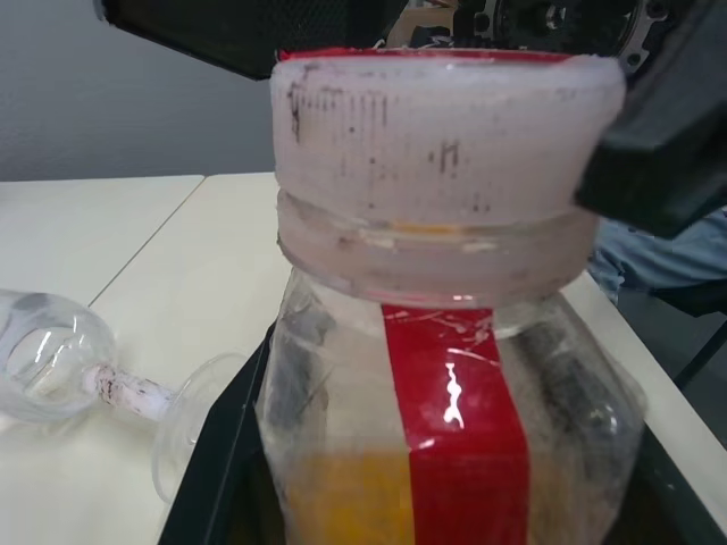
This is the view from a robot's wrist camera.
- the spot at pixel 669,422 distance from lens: 242 mm
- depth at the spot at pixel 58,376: 270 mm
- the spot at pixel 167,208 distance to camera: 522 mm
